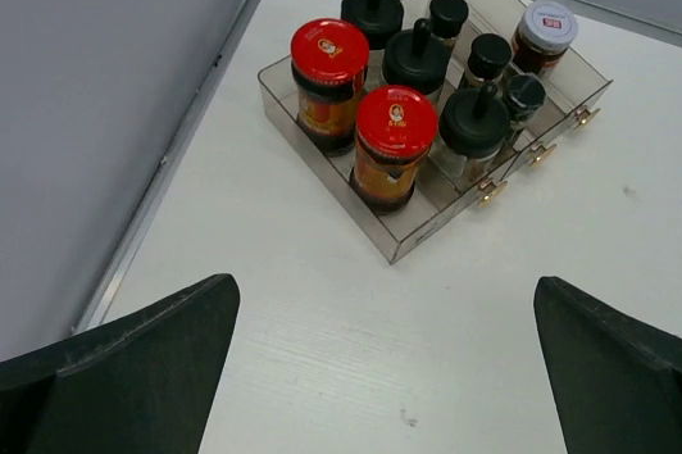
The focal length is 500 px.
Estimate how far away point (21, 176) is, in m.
0.35
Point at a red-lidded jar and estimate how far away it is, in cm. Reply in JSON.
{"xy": [328, 48], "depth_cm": 41.1}
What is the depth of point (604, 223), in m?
0.54
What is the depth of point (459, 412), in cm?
44.9
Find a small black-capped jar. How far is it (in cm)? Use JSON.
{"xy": [491, 54], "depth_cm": 47.5}
